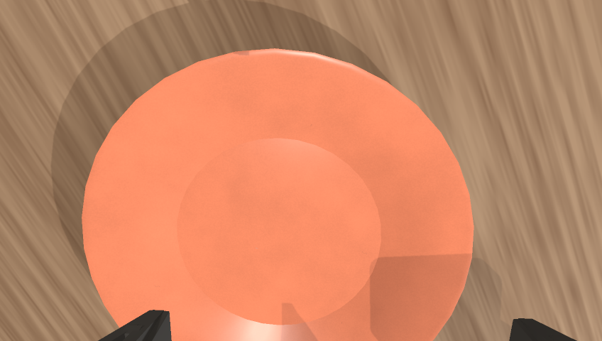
- Could you work out the distance between the plate near (x=278, y=205) and the surface at (x=86, y=86)?
- 11.6 centimetres
- Estimate the camera's range to the plate near (x=278, y=205).
- 19.7 centimetres
- The surface at (x=71, y=1) closer than 8 centimetres to the lens?
- no
- Estimate depth: the surface at (x=242, y=103).
- 17.4 centimetres
